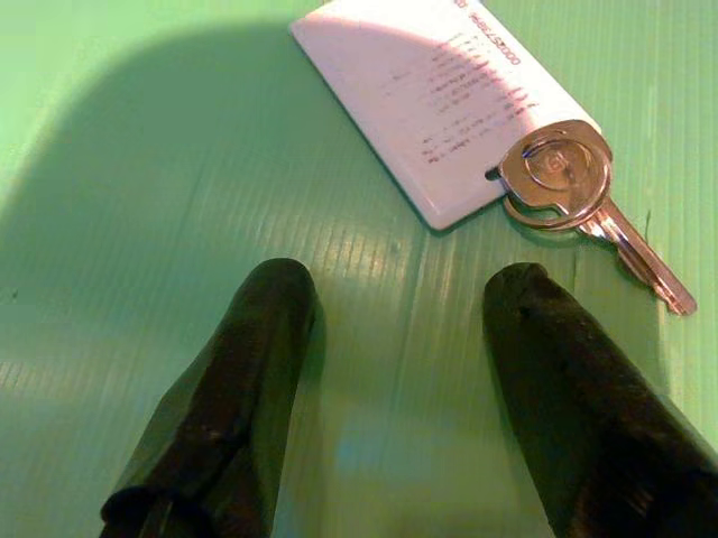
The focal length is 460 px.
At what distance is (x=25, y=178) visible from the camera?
0.128 meters

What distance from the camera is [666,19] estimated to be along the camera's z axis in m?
0.124

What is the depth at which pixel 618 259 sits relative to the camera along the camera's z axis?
10.3 centimetres

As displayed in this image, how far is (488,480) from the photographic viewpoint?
0.089 meters

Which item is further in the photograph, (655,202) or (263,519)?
(655,202)

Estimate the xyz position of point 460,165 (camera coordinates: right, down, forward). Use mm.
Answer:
(25, -24, 111)

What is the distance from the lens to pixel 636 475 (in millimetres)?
58

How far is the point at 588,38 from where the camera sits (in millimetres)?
124

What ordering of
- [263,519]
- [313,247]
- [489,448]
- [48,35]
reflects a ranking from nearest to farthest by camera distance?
[263,519], [489,448], [313,247], [48,35]

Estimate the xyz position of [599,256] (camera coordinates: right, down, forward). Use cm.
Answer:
(5.5, -0.2, 10.4)

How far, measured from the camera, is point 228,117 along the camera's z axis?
128 mm

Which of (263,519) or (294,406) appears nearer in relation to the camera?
(263,519)

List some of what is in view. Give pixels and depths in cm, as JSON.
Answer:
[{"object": "white tag", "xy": [444, 102], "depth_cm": 11.7}, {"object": "silver key", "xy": [577, 189], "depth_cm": 10.3}]

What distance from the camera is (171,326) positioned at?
110mm

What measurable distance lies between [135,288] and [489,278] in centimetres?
8.7

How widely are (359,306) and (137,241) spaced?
61 mm

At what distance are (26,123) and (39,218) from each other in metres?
0.033

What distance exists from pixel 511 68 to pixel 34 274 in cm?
13.5
